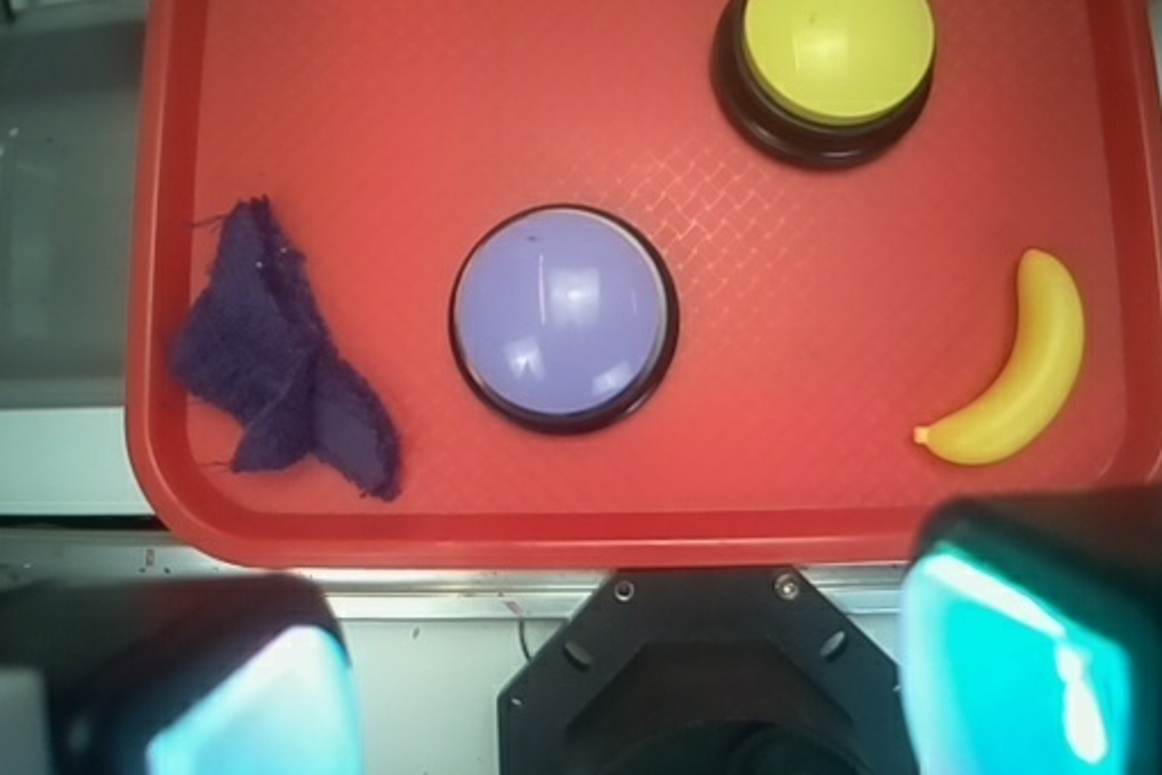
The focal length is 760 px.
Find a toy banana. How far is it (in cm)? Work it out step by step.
Location: (1015, 365)
Endpoints: (960, 464), (1074, 279)
Size in pixels = √((1074 − 960)² + (464 − 279)²) = 217 px
Real size ≈ 8.6 cm
Distance = focal length × real size / size in pixels = 760 × 8.6 / 217 = 30.1 cm
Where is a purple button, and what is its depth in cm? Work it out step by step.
Location: (561, 308)
Endpoints: (562, 208), (562, 429)
Size in pixels = 429 − 208 = 221 px
Real size ≈ 7.8 cm
Distance = focal length × real size / size in pixels = 760 × 7.8 / 221 = 26.8 cm
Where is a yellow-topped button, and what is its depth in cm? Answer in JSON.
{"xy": [835, 35], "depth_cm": 26.8}
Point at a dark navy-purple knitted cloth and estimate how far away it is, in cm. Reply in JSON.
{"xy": [276, 361], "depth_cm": 27.5}
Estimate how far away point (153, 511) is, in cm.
27.7
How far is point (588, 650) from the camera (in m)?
0.265
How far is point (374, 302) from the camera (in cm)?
29.5
